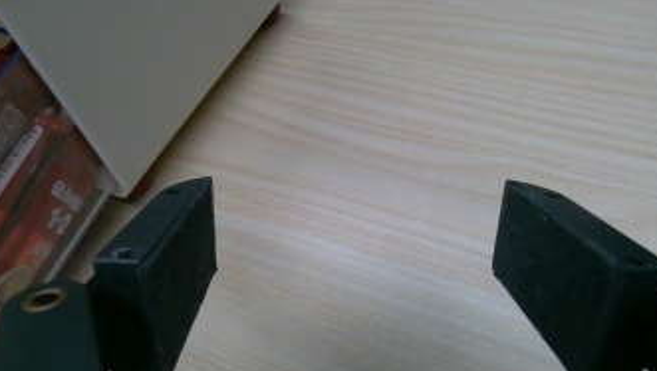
Checking: how far is the spot at x=648, y=169 from my camera right now? Give it in cm. Number only.
17.8
Depth estimate for the spot at x=513, y=306, please. Give it in cm. Number only.
14.7
How far back from the lens is the spot at x=348, y=189? Give it in cm. Number only.
17.5
Does the spot at x=334, y=6 lie beyond 10 cm of the camera?
yes
Can you tell how far the spot at x=570, y=233 is from the camera? Give it in cm. Number only.
7.6
Range to the spot at x=407, y=237? Give it in cm. Number only.
16.3
